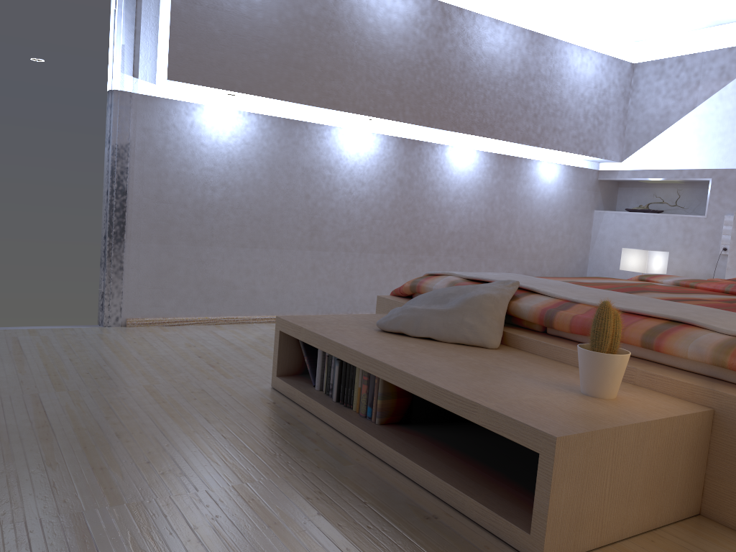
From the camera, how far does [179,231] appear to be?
147 inches

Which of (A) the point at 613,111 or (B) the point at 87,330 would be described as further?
(A) the point at 613,111

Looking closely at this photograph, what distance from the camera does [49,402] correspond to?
227 cm

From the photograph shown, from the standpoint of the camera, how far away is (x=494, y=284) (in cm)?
260

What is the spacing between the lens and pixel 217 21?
3.49 m

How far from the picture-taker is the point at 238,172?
3891mm

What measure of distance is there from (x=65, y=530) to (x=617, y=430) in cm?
130

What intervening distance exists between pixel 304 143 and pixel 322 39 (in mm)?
646

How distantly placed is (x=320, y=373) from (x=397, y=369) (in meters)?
0.64

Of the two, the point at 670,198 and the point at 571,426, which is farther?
the point at 670,198

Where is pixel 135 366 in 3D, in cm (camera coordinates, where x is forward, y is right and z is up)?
(282, -103, -40)

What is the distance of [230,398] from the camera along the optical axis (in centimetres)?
249

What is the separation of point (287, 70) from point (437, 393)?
258 cm

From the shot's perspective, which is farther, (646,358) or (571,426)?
(646,358)

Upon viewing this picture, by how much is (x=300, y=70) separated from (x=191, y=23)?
0.67 m

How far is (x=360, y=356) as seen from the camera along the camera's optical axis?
2102mm

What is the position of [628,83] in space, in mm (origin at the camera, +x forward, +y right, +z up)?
(5400, 2208, 1635)

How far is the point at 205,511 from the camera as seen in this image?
5.16ft

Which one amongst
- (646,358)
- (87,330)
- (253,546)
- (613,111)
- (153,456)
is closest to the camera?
(253,546)

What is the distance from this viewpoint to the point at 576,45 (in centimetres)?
501

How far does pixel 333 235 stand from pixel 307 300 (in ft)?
1.55

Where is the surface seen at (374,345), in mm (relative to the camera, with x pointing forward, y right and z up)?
(2233, 24, -243)

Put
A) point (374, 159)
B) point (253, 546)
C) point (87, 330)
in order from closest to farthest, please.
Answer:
point (253, 546), point (87, 330), point (374, 159)
